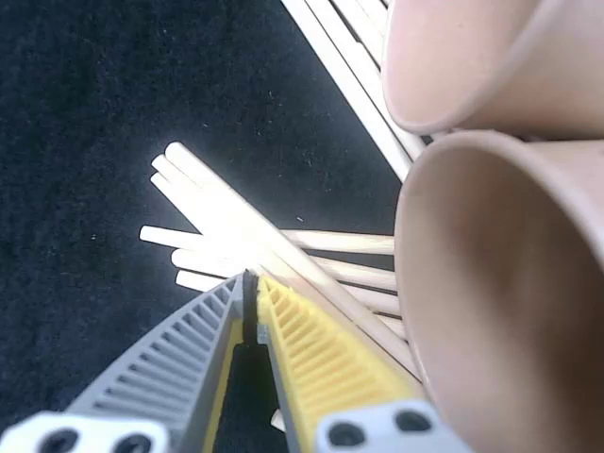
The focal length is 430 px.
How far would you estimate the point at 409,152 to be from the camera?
14.6cm

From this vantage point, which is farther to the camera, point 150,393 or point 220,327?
point 220,327

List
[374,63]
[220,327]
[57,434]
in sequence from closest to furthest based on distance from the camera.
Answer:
[57,434]
[220,327]
[374,63]

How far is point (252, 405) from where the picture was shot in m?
0.150

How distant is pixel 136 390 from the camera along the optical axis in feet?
0.278

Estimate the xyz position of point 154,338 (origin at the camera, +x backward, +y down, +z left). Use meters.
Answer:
(-0.100, 0.026, 0.034)

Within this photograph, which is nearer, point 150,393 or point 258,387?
point 150,393

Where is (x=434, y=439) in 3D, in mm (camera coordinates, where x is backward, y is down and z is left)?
(-73, 36, -23)

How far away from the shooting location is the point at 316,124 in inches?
6.05

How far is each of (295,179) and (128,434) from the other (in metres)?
0.102

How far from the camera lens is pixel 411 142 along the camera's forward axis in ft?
0.479

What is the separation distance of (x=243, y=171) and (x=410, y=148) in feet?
0.194

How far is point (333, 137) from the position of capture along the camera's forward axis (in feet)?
0.503

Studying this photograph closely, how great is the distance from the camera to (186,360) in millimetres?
94

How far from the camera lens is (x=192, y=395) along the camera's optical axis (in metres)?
0.084

